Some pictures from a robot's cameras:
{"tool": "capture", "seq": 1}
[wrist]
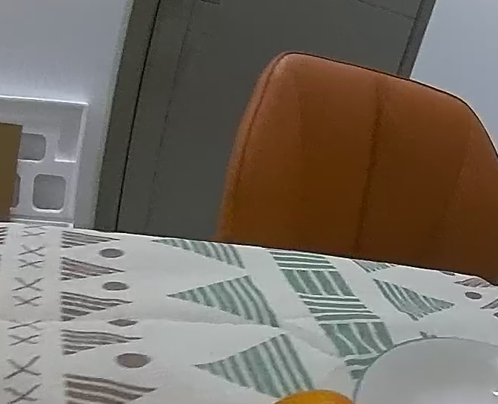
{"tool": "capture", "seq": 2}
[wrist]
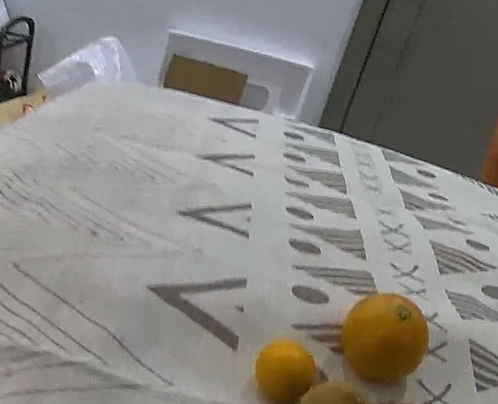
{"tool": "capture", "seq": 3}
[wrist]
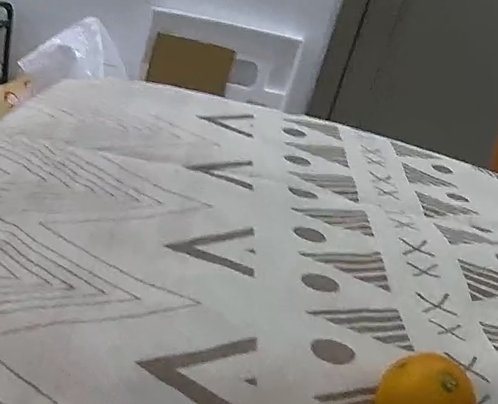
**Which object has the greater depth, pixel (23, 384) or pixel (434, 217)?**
pixel (434, 217)

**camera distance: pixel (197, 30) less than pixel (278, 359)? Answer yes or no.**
no

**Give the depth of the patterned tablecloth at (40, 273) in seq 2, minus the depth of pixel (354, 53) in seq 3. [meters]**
-1.367 meters

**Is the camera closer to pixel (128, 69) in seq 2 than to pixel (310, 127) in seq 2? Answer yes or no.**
no

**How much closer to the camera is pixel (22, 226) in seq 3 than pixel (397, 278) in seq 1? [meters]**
0.245 meters

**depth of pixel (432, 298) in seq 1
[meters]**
0.473 meters

